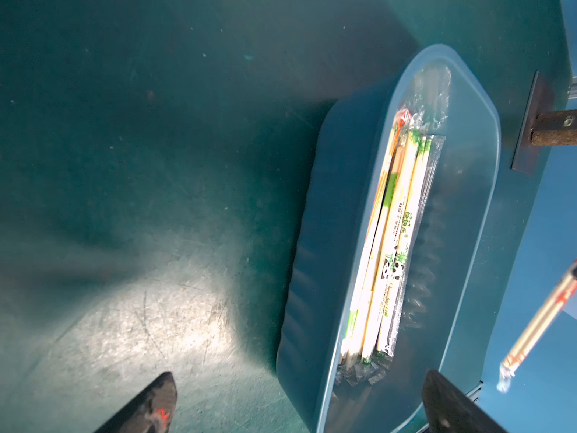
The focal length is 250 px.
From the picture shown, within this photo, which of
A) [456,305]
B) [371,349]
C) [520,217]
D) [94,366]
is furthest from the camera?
[520,217]

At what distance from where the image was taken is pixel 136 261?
0.12 meters

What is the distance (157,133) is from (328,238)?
9.8 centimetres

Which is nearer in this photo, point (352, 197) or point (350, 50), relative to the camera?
point (352, 197)

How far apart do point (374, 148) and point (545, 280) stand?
0.68 m

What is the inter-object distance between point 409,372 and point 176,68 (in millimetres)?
284

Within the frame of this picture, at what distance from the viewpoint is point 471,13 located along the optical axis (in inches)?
9.44

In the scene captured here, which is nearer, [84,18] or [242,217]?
[84,18]

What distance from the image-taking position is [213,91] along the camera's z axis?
12.8 cm

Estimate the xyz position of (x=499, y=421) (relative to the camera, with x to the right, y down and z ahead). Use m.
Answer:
(0.505, 0.458, 0.549)

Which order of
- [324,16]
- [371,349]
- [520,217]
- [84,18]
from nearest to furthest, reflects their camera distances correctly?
[84,18]
[324,16]
[371,349]
[520,217]

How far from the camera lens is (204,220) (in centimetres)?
13.9

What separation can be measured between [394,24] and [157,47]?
170mm

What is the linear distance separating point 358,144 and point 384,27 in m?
0.12

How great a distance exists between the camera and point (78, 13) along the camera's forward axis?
98mm

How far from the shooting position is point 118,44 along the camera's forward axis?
0.11 metres

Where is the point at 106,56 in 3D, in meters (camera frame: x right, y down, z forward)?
(-0.072, -0.060, 0.105)

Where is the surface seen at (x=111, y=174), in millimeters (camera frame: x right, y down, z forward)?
(-77, -17, 113)

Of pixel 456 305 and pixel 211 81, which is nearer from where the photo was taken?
pixel 211 81

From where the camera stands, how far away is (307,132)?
16.3cm

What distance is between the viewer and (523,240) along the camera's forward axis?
538 mm

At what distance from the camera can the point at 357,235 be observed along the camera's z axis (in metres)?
0.12

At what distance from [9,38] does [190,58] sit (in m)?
0.06
